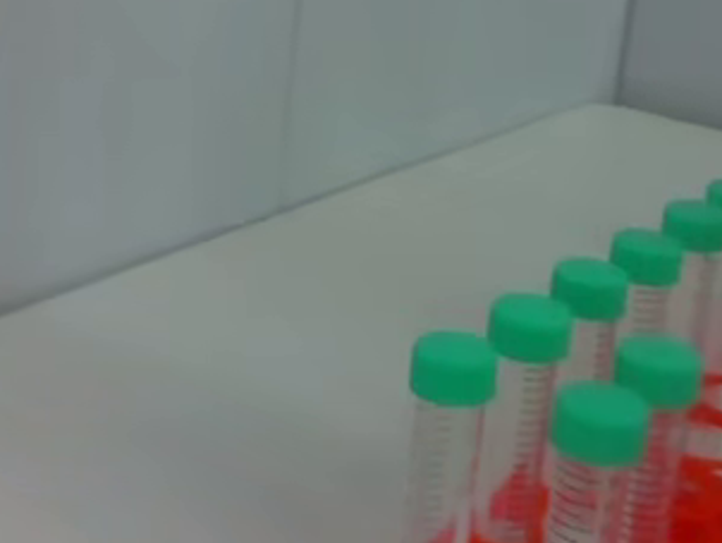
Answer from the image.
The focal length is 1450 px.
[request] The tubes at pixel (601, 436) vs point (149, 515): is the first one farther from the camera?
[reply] nope
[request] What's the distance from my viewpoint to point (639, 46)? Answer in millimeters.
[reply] 1011
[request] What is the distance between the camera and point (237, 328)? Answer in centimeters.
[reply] 61.6
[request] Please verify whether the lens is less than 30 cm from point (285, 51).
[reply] nope
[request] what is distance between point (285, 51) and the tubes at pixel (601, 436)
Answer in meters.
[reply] 0.434
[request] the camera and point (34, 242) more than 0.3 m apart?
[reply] yep
